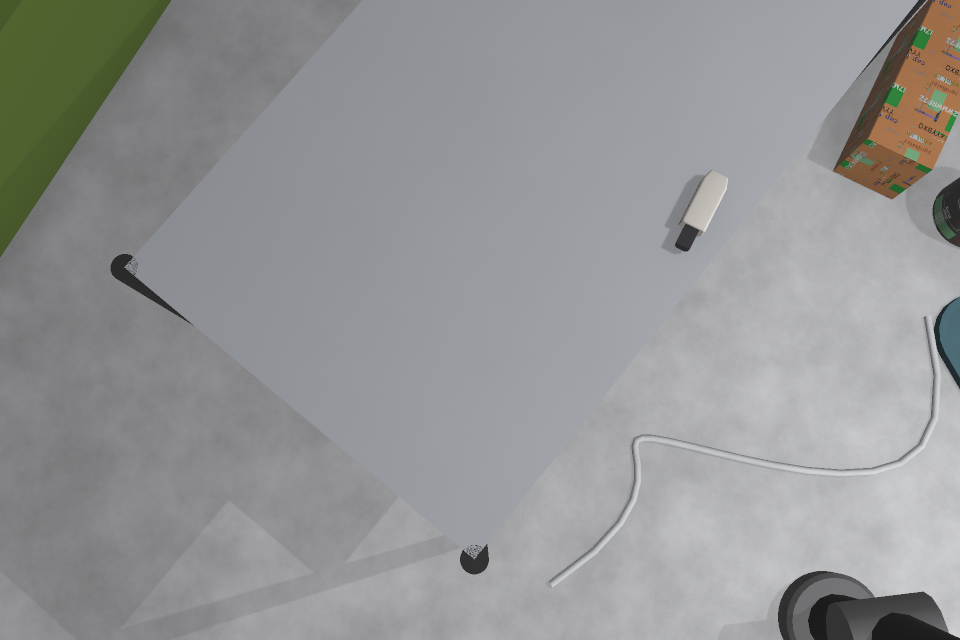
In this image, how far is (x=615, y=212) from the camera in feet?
1.84

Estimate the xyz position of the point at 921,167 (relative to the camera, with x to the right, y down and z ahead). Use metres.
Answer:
(0.390, -0.135, 0.912)

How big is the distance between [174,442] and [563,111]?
558mm

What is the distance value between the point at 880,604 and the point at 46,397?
74.5 centimetres

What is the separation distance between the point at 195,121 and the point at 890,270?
2.255ft

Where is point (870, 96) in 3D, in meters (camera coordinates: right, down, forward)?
(0.379, -0.217, 1.001)

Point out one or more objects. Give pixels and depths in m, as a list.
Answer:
- plug (701,209): 0.549 m

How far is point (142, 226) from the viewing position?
995mm

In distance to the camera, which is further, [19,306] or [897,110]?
[19,306]

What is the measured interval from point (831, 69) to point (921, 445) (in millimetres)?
500

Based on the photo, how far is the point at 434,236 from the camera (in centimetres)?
55.9

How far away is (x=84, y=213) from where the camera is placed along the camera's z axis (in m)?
1.00

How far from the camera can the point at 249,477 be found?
953 millimetres

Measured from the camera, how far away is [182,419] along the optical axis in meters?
0.96

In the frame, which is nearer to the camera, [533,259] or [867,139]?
[533,259]

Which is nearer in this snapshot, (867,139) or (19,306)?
(867,139)

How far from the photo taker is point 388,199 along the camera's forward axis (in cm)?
56.2

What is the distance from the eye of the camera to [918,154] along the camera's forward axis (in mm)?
907
